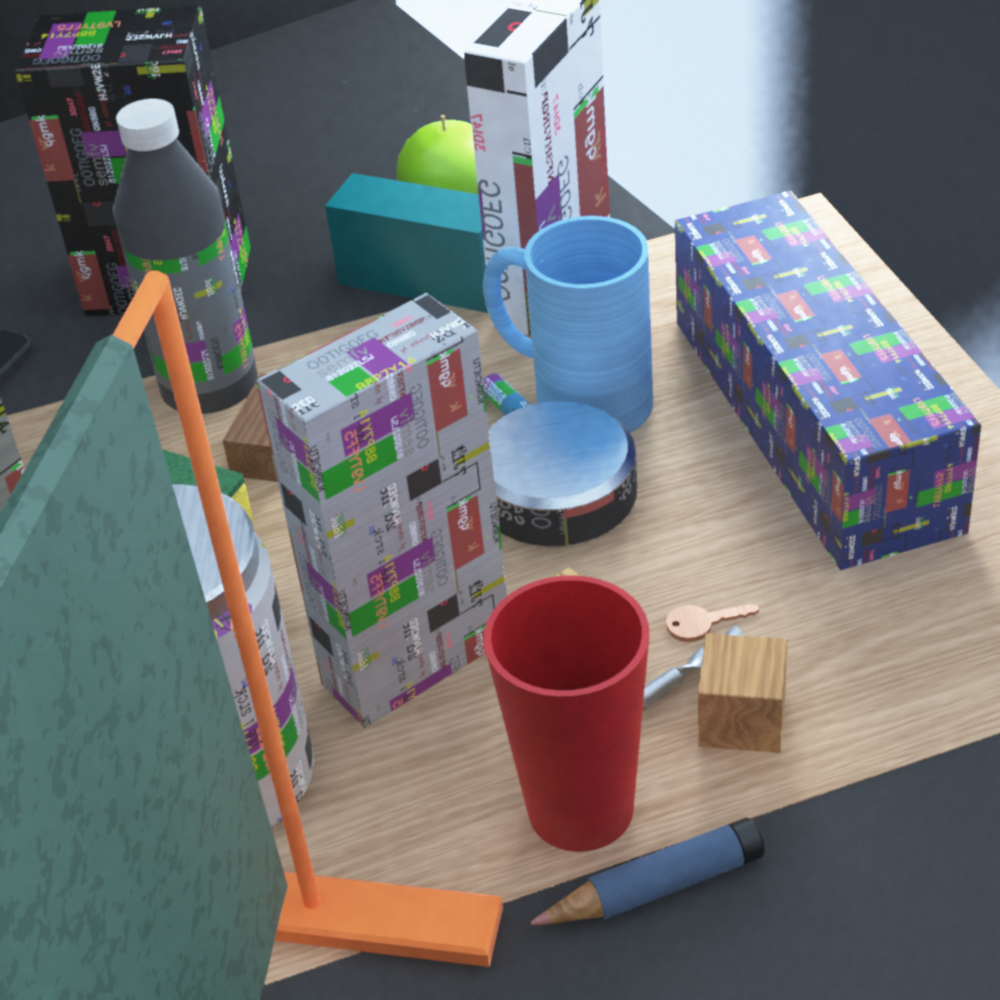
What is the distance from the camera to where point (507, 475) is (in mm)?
961

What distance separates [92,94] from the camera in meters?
1.049

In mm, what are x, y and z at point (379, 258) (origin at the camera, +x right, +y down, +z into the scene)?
(-73, -146, 1130)

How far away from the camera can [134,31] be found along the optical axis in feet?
3.486

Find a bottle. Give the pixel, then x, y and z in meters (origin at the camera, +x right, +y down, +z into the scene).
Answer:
[186, 249], at (-0.168, -0.134, 1.000)

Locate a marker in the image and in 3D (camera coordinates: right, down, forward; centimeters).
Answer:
[660, 873], at (6.8, 15.9, 79.3)

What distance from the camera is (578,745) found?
765mm

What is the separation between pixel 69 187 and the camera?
3.579ft

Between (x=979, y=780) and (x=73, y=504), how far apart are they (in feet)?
1.565

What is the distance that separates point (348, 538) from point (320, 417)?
7.0 cm

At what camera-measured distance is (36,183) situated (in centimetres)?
127.5

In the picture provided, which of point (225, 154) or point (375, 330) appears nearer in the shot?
point (375, 330)

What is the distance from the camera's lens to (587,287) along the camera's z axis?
37.74 inches

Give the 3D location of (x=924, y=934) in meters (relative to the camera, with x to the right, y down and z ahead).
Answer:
(0.177, 0.181, 0.780)

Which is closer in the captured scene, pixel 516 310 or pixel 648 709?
pixel 648 709

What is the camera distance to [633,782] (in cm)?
81.3

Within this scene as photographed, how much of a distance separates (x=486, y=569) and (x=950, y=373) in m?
0.323

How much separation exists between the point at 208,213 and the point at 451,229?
0.517ft
